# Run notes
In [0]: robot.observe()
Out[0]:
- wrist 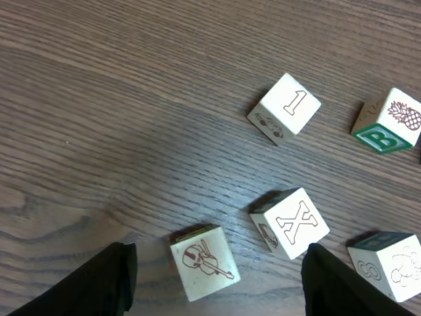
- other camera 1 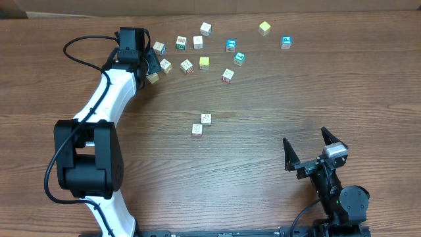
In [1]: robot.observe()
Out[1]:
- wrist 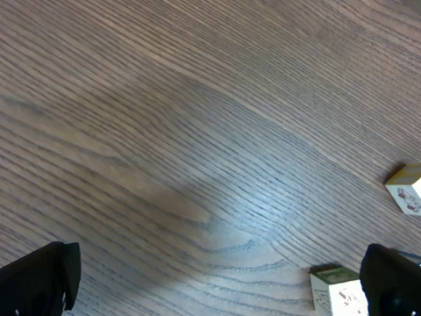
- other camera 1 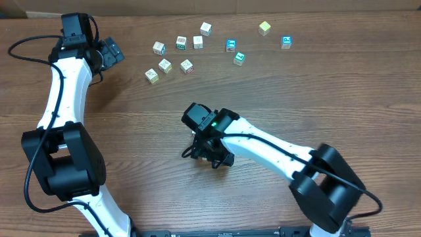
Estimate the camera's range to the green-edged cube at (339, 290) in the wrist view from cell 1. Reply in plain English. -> It's 19.6 centimetres away.
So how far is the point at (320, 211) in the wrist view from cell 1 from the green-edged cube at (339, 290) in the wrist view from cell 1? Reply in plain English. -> ~5.9 centimetres
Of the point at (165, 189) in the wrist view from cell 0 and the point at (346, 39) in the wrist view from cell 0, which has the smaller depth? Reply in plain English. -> The point at (165, 189) in the wrist view from cell 0 is closer to the camera.
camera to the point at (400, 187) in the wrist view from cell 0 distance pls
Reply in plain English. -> Roughly 21.2 centimetres.
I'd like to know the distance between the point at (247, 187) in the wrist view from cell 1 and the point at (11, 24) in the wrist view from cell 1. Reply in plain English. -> About 21.8 centimetres apart.
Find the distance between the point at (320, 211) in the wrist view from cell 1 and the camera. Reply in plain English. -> Depth: 23.1 centimetres.
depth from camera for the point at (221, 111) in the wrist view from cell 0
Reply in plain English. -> Maybe 20.3 centimetres.
